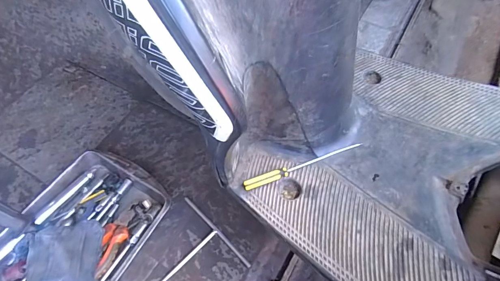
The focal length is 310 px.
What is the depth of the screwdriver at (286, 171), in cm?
45.9
